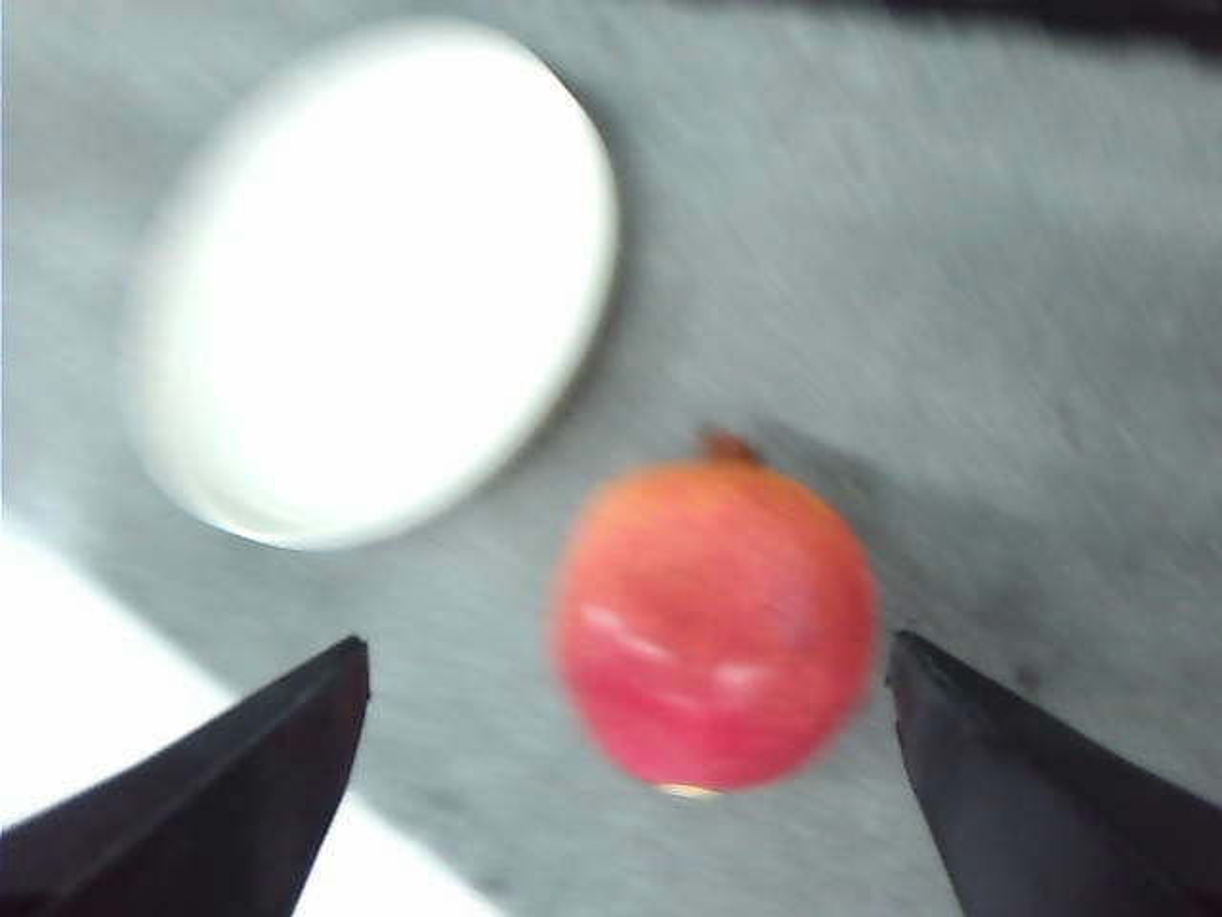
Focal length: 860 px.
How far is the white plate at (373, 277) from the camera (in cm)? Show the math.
True span ≈ 22.6 cm
Edge pixels: (165, 494), (567, 91)
Span in the image = √((567 - 165)² + (494 - 91)²) = 569 px
Distance from the camera = focal length · true span / span in the image = 860 · 22.6 / 569 = 34.2 cm
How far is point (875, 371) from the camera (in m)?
0.250
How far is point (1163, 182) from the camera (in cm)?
23.3
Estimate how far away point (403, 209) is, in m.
0.343
